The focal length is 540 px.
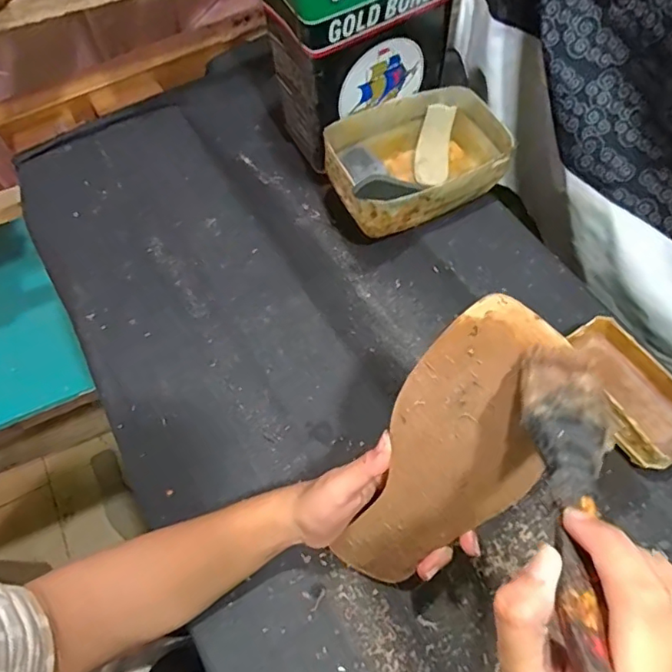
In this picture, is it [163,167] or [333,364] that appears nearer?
[333,364]

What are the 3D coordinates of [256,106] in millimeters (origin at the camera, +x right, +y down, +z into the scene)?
(-104, -298, 702)

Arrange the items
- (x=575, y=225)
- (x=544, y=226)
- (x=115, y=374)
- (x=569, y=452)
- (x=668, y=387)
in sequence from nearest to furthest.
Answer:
(x=569, y=452) → (x=668, y=387) → (x=115, y=374) → (x=575, y=225) → (x=544, y=226)

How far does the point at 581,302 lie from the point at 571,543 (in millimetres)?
382

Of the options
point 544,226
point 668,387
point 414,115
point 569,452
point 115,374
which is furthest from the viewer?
point 544,226

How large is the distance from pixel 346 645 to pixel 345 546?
7.5 cm

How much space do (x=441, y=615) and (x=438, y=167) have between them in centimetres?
45.1

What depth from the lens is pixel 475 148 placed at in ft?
2.068

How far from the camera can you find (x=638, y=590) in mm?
175

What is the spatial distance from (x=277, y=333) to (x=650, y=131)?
464 millimetres

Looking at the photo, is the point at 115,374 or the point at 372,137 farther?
the point at 372,137

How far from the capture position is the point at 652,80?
1.869 ft

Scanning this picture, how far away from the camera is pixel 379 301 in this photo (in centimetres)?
58.3

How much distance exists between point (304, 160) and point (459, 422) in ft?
1.444

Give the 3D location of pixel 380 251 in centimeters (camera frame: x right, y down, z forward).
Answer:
(4.9, -9.3, 59.8)

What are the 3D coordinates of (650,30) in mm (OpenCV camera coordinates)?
(317, -308, 550)

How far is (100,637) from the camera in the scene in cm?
37.0

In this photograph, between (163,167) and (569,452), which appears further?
(163,167)

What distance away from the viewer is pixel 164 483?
46.2 cm

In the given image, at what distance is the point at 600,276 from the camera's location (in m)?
0.716

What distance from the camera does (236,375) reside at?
0.513 m

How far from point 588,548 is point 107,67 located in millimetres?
776

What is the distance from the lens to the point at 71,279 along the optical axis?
56.8cm
